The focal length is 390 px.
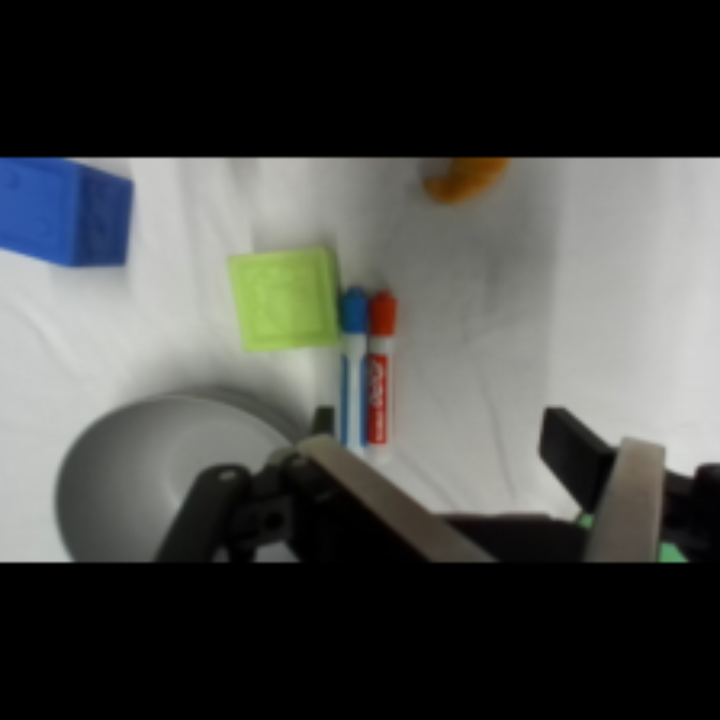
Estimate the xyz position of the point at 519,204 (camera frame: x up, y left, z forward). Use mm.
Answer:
(102, -99, 245)

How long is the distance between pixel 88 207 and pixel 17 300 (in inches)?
4.35

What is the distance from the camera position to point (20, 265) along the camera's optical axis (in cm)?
26.6

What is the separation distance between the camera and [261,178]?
24.7cm

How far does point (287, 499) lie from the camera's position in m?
0.102

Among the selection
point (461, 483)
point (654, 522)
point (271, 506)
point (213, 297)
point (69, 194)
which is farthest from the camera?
point (461, 483)

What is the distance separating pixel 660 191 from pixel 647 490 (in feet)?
0.774

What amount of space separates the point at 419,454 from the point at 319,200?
19.1 centimetres

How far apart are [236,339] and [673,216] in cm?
29.5

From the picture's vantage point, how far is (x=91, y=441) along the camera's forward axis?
9.41 inches

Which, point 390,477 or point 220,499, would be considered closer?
point 220,499

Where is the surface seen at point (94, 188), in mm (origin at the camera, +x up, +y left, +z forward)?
(100, 151, 220)

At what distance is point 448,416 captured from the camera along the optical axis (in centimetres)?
28.3

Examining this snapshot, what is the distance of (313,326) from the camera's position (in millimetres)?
219

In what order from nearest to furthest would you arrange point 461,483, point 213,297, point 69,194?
point 69,194 < point 213,297 < point 461,483

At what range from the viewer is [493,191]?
9.60 inches

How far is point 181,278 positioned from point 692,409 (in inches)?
14.47

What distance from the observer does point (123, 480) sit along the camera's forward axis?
278mm

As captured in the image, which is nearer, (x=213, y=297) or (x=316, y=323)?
(x=316, y=323)

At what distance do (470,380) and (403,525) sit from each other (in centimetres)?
21.1

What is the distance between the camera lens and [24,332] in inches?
10.92

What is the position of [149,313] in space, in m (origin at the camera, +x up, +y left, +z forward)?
(0.036, 0.148, 0.271)
